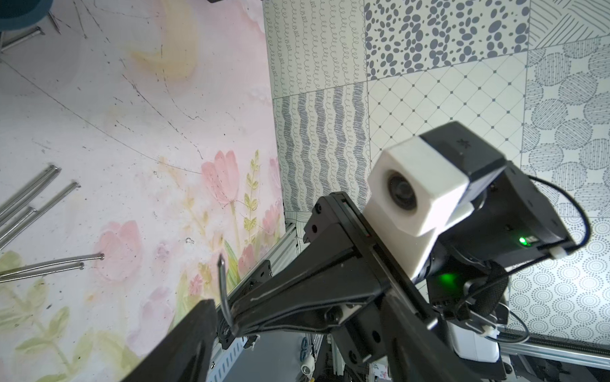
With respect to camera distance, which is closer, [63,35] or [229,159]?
[63,35]

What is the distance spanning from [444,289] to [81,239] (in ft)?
1.217

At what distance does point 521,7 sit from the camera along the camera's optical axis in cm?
48.7

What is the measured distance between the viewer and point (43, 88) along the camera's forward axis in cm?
19.8

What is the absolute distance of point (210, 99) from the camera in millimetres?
404

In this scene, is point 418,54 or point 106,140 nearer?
point 106,140

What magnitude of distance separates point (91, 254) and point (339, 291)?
26.8 cm

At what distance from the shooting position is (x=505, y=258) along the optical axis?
19.0 centimetres

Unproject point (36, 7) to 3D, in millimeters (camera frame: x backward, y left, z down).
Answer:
(-148, 189, -120)

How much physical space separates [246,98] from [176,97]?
0.197m

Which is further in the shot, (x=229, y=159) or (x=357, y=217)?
(x=229, y=159)

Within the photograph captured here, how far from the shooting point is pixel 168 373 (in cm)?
6.5

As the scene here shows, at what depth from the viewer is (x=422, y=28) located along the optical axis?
1.806ft

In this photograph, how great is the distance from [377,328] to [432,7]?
0.676 meters

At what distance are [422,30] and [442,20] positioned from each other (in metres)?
0.044

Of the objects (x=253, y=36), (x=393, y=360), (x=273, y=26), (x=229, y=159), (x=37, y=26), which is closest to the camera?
(x=393, y=360)

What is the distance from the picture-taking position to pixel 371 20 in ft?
1.906

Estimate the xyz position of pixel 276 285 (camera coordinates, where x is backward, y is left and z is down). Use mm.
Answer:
(-133, 17, 51)

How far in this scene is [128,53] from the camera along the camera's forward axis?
0.880 ft

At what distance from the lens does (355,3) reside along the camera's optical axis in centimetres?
58.5

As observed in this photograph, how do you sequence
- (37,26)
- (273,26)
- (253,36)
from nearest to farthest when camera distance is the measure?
(37,26) → (253,36) → (273,26)

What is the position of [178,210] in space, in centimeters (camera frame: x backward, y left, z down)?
(-33.9, 19.3, 2.7)

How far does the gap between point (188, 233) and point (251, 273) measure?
21.2cm
